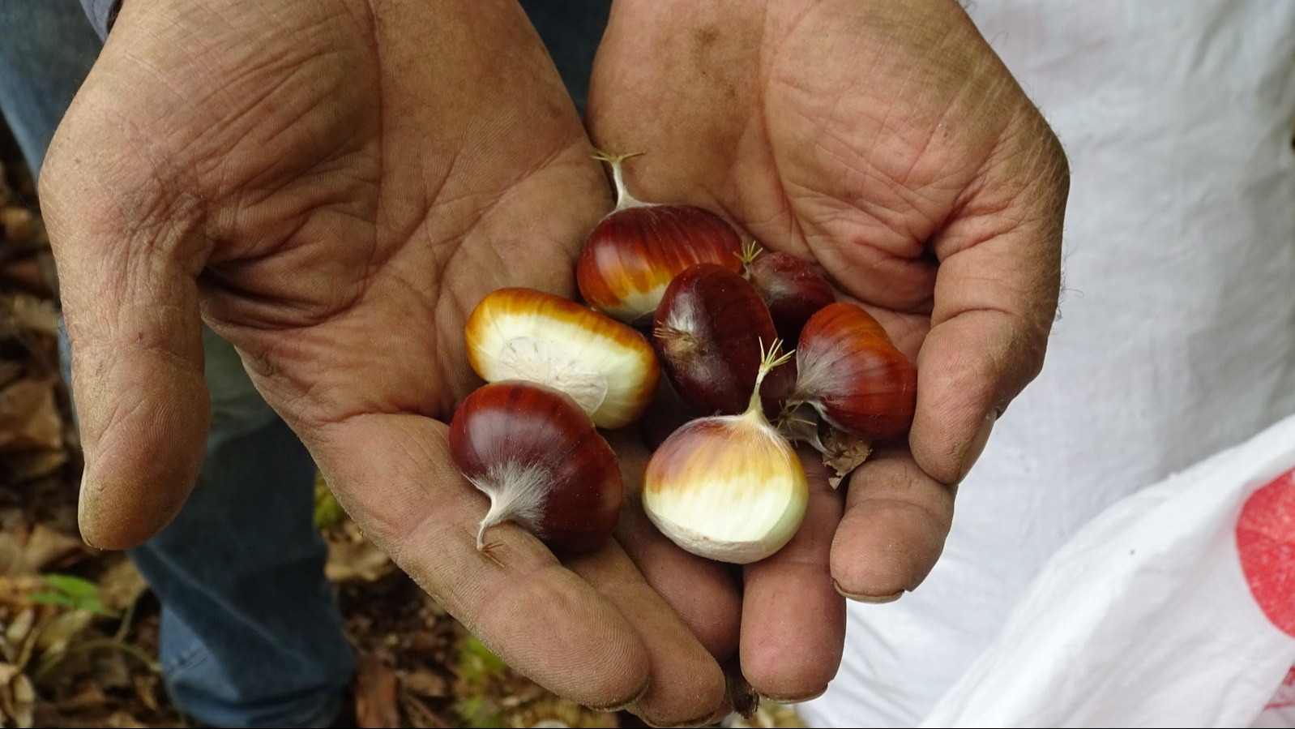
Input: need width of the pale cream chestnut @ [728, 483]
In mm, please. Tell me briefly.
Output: Looks like 26 millimetres.
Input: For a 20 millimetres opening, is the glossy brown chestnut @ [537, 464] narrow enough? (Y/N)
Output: N
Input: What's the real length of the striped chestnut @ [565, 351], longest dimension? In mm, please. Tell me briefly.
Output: around 34 millimetres
